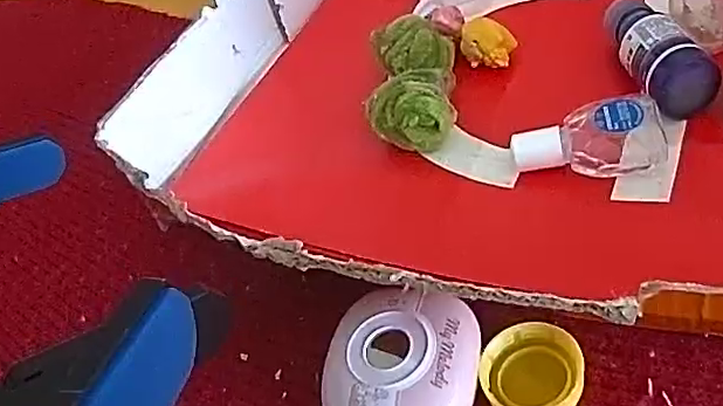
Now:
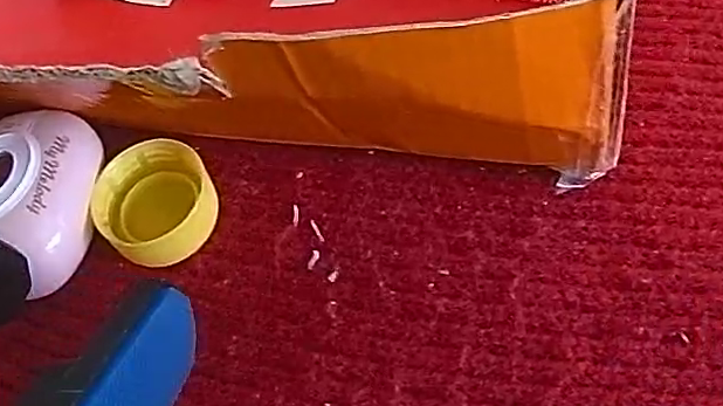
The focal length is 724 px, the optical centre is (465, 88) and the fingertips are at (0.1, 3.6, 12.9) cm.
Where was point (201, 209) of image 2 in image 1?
[573, 382]
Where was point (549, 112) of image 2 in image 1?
out of view
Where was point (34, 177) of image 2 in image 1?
[434, 356]
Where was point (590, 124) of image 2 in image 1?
out of view
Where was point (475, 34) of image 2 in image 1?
out of view
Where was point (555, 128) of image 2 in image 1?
out of view
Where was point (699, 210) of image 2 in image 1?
out of view
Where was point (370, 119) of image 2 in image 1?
out of view
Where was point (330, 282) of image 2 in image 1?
out of view
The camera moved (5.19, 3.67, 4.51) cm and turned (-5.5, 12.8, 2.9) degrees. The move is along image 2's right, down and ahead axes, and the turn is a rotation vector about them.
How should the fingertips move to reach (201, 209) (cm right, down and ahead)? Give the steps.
In image 1: (573, 382)
Lens distortion: too large to triangulate
Depth ≈ 15.5 cm
Right of the camera ≈ -6.0 cm
Down from the camera ≈ 2.8 cm
From the fingertips = (right, down, depth) − fingertips = (-6.0, 2.8, 15.5) − (0.1, 3.6, 12.9) = (-6.1, -0.8, 2.6) cm
Would the fingertips close on that exact spot? no
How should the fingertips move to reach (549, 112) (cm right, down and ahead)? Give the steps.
In image 1: out of view, so can't triangulate
Depth ≈ 14.1 cm
Right of the camera = (x − centre x) × depth / focal length = (549 − 465) × 14.1 / 724 = 1.6 cm
Down from the camera = (y − centre y) × depth / focal length = (112 − 88) × 14.1 / 724 = 0.5 cm
From the fingertips = (right, down, depth) − fingertips = (1.6, 0.5, 14.1) − (0.1, 3.6, 12.9) = (1.5, -3.1, 1.2) cm
Would the fingertips close on that exact spot? no
